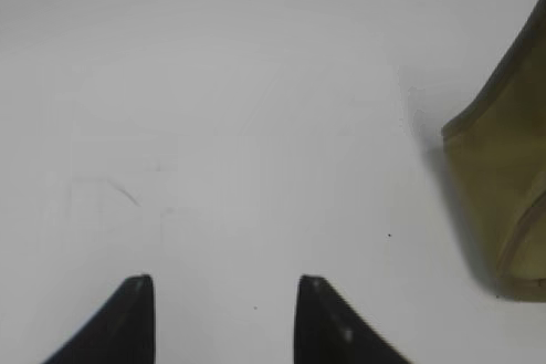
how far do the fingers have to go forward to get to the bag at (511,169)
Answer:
~265 mm
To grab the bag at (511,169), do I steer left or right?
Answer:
right
